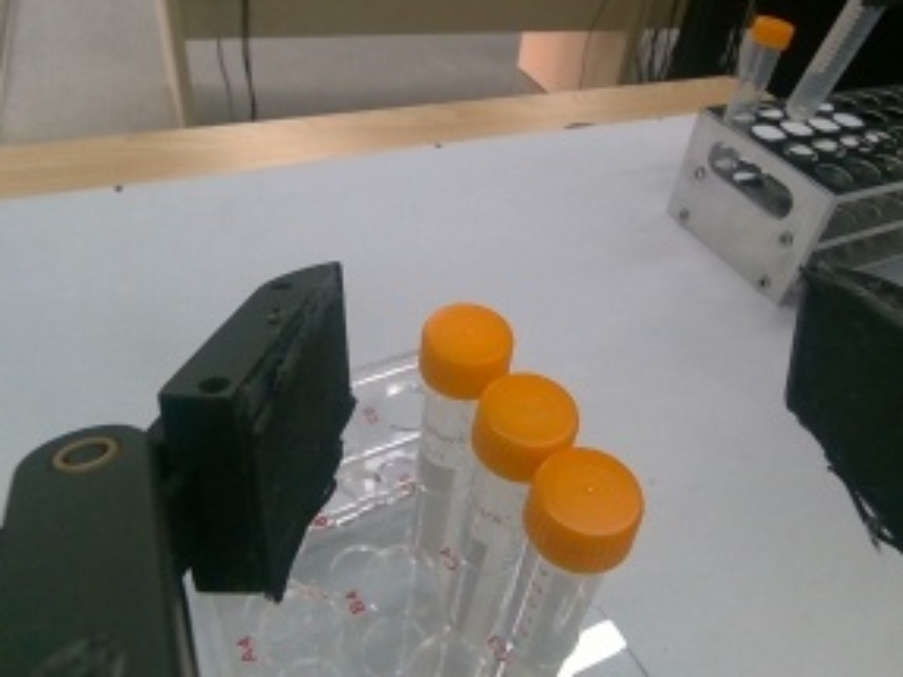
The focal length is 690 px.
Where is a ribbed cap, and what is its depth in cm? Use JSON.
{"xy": [527, 426], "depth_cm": 13.4}
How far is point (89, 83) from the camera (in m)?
1.98
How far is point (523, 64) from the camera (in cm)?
248.4
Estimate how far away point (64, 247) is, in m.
0.34
